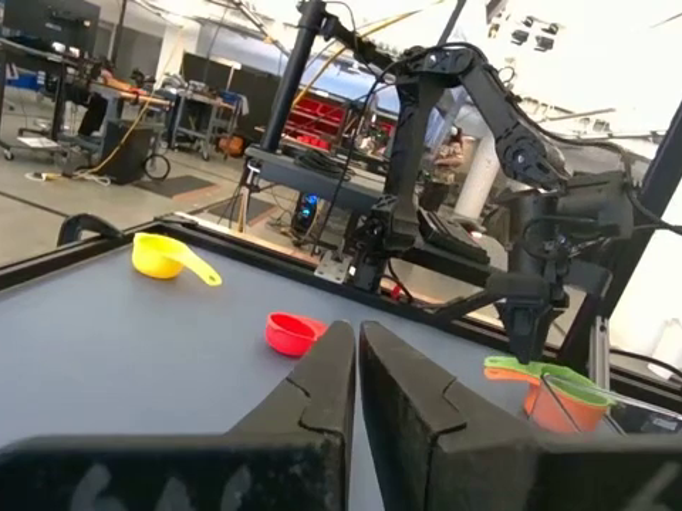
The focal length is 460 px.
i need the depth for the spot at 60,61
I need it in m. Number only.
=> 3.990
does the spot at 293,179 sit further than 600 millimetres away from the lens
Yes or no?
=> Yes.
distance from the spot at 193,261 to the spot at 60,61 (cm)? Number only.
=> 447.2
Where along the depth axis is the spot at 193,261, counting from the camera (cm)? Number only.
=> 60.3
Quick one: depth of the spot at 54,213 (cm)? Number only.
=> 317.5
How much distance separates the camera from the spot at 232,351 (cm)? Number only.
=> 48.9
